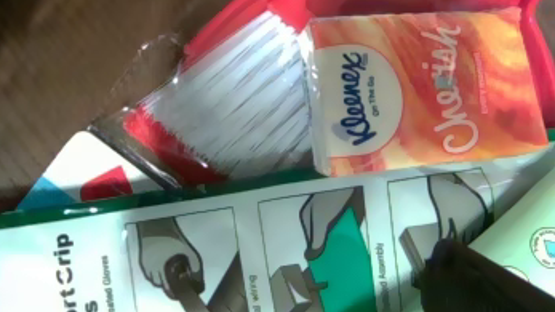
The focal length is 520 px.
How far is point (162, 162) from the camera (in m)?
0.206
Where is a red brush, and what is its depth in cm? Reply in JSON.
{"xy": [223, 122], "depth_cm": 20.7}
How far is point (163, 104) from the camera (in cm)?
20.9
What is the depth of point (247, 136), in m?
0.207
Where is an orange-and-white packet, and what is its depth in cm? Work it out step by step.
Pixel: (423, 96)
Edges: (309, 99), (529, 74)
Span in the image = √((529 - 309)² + (99 - 74)²) = 221 px
Actual span ≈ 7.6 cm
Depth = focal length × actual span / span in the image = 520 × 7.6 / 221 = 17.9 cm
